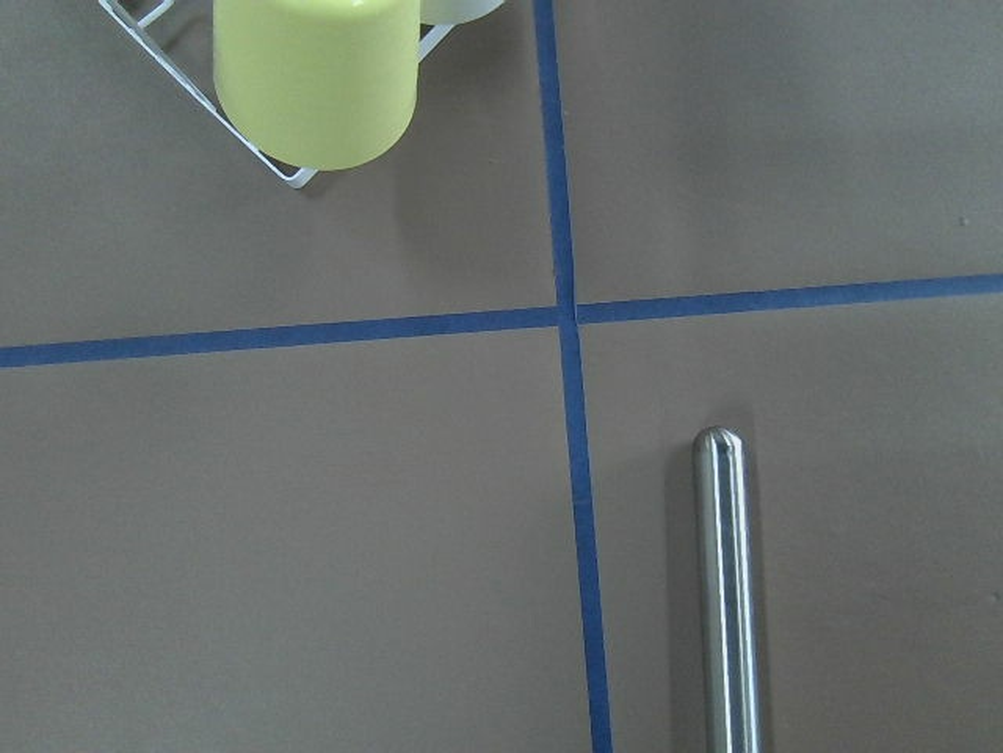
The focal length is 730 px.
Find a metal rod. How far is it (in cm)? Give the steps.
Pixel: (718, 455)
Edges: (705, 592), (752, 589)
Size in pixels = √((752 − 705)² + (592 − 589)²) = 47 px
Real size ≈ 2.3 cm
Depth = focal length × real size / size in pixels = 730 × 2.3 / 47 = 35.7 cm
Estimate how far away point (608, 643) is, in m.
0.35
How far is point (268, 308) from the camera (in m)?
0.35
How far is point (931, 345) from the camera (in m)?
0.36
